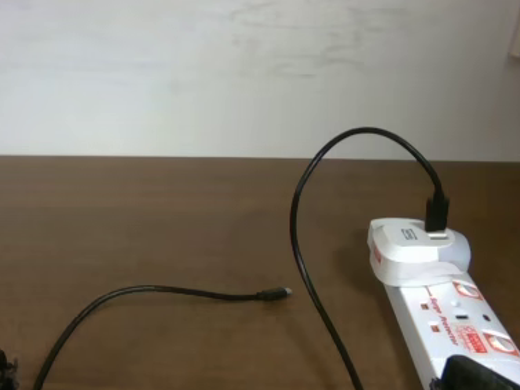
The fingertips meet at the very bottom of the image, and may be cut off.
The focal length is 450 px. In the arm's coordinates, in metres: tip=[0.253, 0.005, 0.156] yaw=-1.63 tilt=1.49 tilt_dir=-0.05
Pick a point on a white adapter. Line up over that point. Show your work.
White adapter: pixel (447, 320)
Spot straight below the gripper: below the picture
Error right in the picture ≈ 0.149 m
Error up in the picture ≈ 0.169 m
Picture right, in the arm's axes = (cos(yaw), sin(yaw)) = (cos(-1.63), sin(-1.63)) = (-0.059, -0.998)
Picture up, in the arm's axes = (-sin(yaw), cos(yaw)) = (0.998, -0.059)
Move = error right × picture right + error up × picture up = 0.149 × (-0.059, -0.998) + 0.169 × (0.998, -0.059) = (0.160, -0.159) m
Target = tip + move = (0.253, 0.005) + (0.160, -0.159) = (0.413, -0.154) m
Length of the move = √(0.160² + (-0.159)²) = 0.226 m
Lined up already (within 0.02 m)? 0.226 ≥ 0.02, so no
